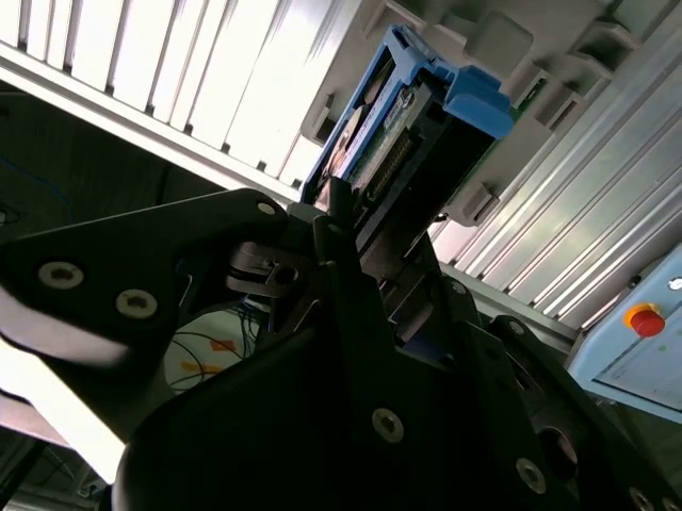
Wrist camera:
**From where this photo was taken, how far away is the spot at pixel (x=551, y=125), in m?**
about 0.365 m

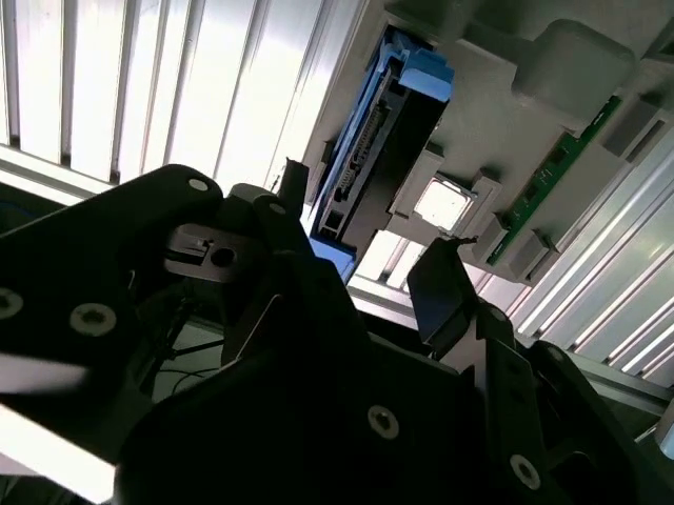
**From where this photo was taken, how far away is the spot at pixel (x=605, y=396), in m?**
about 0.426 m

